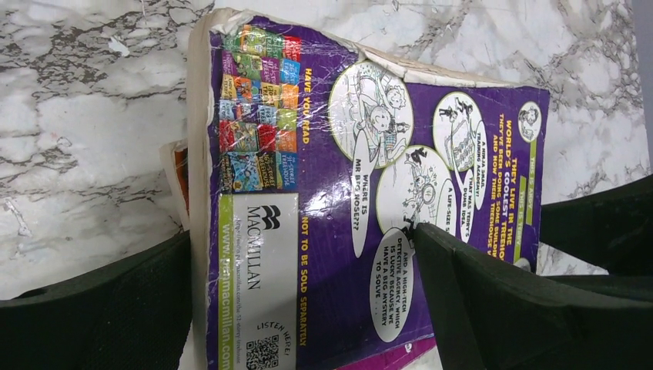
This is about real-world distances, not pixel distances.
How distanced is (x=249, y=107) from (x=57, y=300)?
0.225 feet

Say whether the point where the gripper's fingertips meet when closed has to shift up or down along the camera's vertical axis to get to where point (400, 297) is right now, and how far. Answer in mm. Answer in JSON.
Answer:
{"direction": "down", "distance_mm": 29}

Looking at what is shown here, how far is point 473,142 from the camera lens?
16.6 centimetres

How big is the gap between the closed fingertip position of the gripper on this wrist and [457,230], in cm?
7.2

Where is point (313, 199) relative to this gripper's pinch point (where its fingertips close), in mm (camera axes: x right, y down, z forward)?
(2, -15, -30)

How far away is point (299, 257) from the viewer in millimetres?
118

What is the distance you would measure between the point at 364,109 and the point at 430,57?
0.539 feet

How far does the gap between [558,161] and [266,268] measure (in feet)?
1.228

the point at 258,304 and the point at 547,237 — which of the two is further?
the point at 547,237

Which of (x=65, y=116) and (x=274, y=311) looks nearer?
(x=274, y=311)

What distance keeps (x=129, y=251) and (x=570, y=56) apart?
46.9 centimetres

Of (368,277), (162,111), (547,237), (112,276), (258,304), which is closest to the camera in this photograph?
(112,276)

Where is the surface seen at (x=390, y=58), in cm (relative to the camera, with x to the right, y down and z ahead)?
(2.5, -5.4, 13.7)

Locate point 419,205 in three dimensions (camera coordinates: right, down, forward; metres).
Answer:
(0.040, 0.007, 0.148)

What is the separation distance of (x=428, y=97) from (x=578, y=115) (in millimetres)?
346

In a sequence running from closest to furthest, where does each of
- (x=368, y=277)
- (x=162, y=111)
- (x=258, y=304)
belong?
1. (x=258, y=304)
2. (x=368, y=277)
3. (x=162, y=111)

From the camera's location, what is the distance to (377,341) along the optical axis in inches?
5.56

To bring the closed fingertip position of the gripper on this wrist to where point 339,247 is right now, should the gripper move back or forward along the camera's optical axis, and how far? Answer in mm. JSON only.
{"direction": "back", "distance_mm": 22}

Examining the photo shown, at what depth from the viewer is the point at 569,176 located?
0.374 meters

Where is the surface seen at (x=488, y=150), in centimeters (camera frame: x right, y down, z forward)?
(8.3, -2.0, 17.3)

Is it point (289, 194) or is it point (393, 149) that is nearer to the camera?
point (289, 194)

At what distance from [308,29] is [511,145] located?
0.133 m

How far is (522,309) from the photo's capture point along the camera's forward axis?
2.75 inches

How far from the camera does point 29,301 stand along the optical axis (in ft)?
0.208

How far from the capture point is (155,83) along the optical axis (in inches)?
6.44

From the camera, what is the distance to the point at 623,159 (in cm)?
45.0

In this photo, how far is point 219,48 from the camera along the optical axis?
0.099 meters
